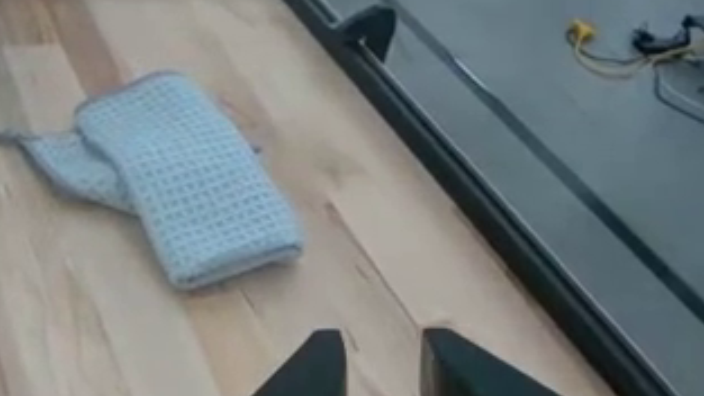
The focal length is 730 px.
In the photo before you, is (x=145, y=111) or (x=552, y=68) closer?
(x=145, y=111)

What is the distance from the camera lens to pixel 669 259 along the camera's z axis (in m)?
2.08

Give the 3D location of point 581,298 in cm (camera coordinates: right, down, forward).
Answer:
(15.1, 6.6, 48.9)

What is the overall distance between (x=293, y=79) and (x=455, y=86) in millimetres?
1921

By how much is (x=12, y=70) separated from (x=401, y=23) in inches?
90.82

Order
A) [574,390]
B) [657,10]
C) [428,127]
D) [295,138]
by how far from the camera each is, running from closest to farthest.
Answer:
[574,390], [295,138], [428,127], [657,10]

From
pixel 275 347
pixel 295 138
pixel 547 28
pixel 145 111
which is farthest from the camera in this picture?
pixel 547 28

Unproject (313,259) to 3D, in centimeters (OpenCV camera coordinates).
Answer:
(-2.5, 4.0, 46.3)

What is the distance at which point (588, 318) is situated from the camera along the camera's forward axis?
1.564ft

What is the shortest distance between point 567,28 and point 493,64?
61.4cm

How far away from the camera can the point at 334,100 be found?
0.61 metres

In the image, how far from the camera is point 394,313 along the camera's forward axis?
448mm

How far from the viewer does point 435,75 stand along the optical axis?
98.50 inches

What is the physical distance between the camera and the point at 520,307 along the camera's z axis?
48.5cm

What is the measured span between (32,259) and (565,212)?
1.89 meters

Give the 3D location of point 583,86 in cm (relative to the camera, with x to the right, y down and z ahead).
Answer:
(84.7, -40.6, 275.4)

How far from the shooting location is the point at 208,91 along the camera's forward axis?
56.8 cm

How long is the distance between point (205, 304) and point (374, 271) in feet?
0.38

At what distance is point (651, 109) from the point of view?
9.069 ft

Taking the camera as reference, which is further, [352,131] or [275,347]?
[352,131]

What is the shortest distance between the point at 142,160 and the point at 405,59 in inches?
85.03

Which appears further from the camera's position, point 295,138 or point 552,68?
point 552,68

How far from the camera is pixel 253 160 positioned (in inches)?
18.16
